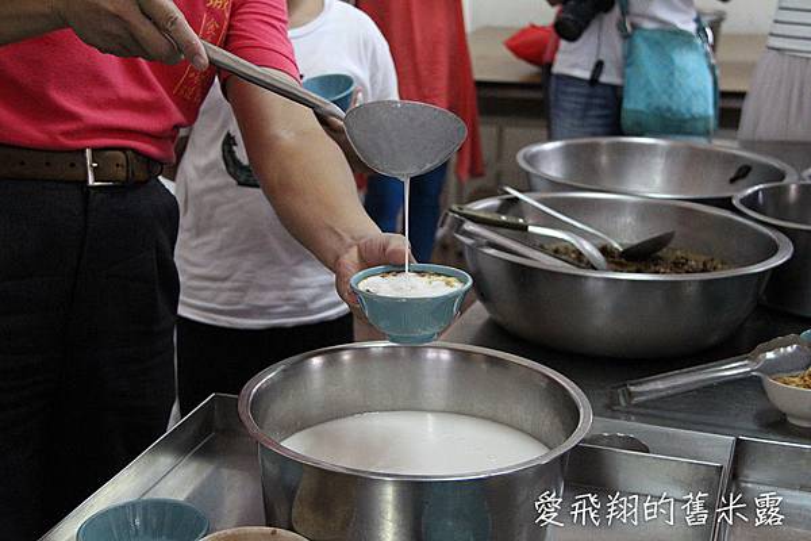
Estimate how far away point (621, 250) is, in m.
1.488
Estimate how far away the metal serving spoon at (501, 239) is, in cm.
140.2
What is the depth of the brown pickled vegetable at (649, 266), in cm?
148.1
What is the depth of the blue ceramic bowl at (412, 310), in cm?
102.1
